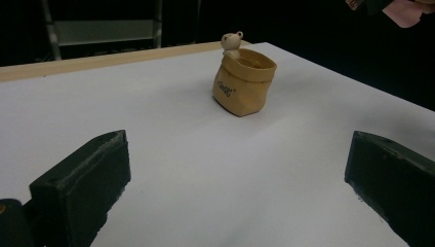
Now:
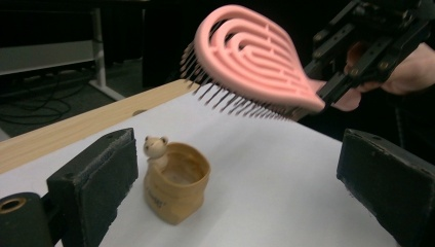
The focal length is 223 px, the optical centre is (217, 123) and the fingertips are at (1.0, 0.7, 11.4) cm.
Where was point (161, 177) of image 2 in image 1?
[235, 61]
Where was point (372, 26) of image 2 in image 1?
out of view
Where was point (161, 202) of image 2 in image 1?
[231, 89]
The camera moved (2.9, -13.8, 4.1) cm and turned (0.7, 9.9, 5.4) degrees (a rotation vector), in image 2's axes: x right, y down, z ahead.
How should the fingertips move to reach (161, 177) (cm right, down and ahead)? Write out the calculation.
Match in image 1: (235, 61)
Lens distortion: small
With the camera's turn undone = (235, 61) rotated by (-0.7, -9.9, -5.4) degrees = (191, 64)
Disparity in y = 64 - 177 = -113 px
Pixels from centre = 64 - 123 = -59 px
Depth = (focal length * move down - pixels from centre * move ahead) / disparity = (223 * (-13.8) - (-59) * 4.1) / (-113) = (-3077.4 - (-241.9)) / (-113) = -2835.5 / (-113) = 25.1 cm
Right of the camera = (x - centre x) * depth / focal length = (161 - 217) * 25.1 / 223 = -6.3 cm
Down from the camera = (y - centre y) * depth / focal length = (177 - 123) * 25.1 / 223 = 6.1 cm
From the fingertips = (right, down, depth) - fingertips = (-6.3, 6.1, 25.1) - (1.0, 0.7, 11.4) = (-7.3, 5.4, 13.7) cm
Would the fingertips close on that exact spot? no
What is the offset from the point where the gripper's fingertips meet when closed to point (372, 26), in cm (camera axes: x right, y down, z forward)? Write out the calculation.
Match in image 1: out of view, so can't triangulate
Estimated depth: about 20.0 cm
Right of the camera: about 14.1 cm
Down from the camera: about -8.8 cm
From the fingertips = (right, down, depth) - fingertips = (14.1, -8.8, 20.0) - (1.0, 0.7, 11.4) = (13.1, -9.5, 8.6) cm
Would the fingertips close on that exact spot? no
